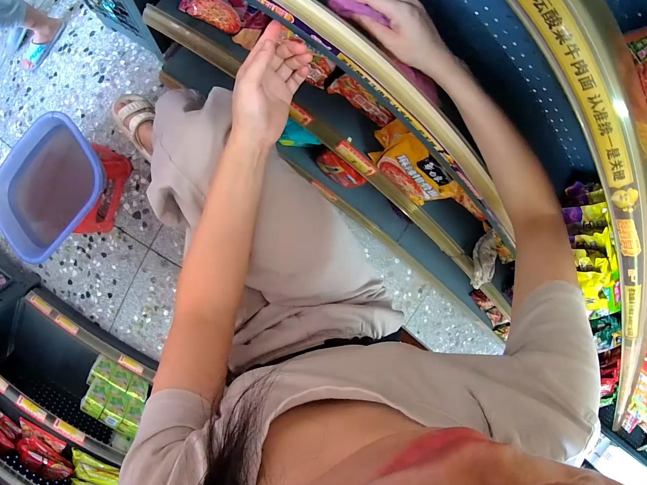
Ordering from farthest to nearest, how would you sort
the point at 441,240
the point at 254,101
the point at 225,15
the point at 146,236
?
1. the point at 146,236
2. the point at 441,240
3. the point at 225,15
4. the point at 254,101

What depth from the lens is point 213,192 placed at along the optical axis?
1.050 feet

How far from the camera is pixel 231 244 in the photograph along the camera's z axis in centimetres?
33.5

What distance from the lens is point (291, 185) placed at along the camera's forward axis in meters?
0.39

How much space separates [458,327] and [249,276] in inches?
53.99

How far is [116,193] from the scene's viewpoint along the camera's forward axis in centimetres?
78.8

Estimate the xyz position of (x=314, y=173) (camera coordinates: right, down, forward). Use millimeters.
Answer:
(-24, -193, 858)

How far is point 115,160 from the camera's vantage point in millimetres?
779

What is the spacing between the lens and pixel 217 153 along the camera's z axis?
33.6cm

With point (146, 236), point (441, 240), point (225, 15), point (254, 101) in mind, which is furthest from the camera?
point (146, 236)

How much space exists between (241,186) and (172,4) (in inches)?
17.63

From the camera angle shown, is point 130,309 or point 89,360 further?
point 130,309

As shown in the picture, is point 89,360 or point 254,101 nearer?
point 254,101

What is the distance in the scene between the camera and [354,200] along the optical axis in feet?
2.93

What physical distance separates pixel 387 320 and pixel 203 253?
29.9cm

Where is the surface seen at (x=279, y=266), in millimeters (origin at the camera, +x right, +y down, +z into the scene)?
(-57, 32, 403)

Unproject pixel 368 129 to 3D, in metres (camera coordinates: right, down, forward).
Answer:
(0.095, -0.227, 0.591)

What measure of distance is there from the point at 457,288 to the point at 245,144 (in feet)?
3.54

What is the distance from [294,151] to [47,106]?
949 mm

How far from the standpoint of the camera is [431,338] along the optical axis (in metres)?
1.38

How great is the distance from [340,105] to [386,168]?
153mm

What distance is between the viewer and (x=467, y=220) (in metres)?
0.69
